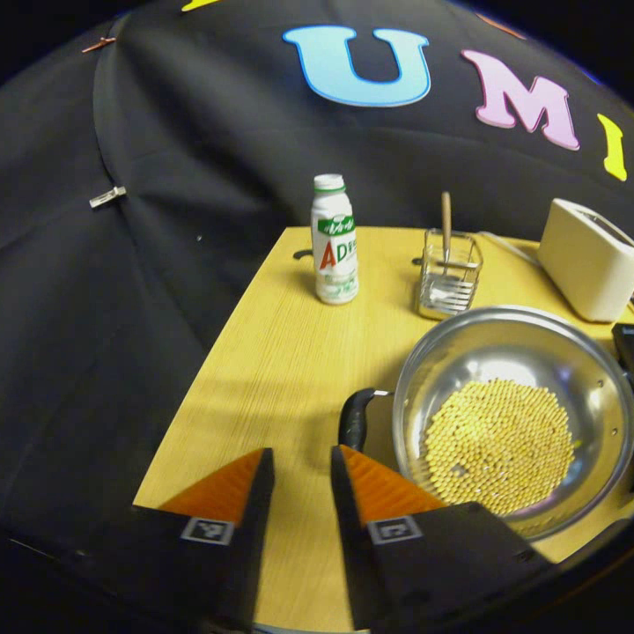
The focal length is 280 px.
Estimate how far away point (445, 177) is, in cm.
51.4
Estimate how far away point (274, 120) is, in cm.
46.1
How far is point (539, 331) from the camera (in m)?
0.227
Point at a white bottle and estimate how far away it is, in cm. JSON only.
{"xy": [334, 239], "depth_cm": 31.8}
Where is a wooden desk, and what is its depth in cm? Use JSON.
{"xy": [283, 353], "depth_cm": 32.1}
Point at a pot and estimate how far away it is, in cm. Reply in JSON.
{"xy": [516, 413], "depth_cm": 21.6}
